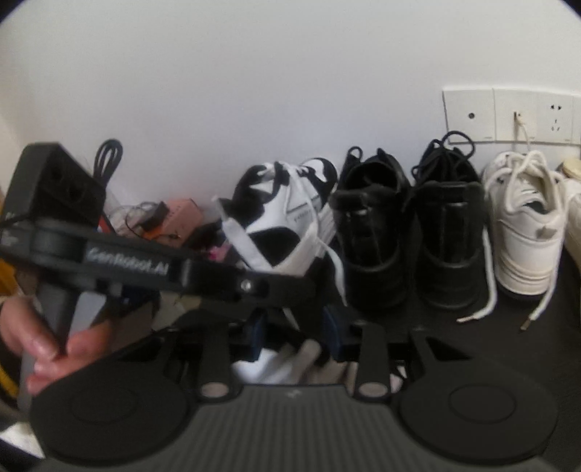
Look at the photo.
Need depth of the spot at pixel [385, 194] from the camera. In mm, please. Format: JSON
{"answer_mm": 233}
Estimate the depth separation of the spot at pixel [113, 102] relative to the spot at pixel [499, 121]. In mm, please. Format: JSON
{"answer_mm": 161}
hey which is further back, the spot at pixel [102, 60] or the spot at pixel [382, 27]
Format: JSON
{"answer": "spot at pixel [102, 60]"}
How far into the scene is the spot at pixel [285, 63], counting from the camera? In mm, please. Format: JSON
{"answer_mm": 348}
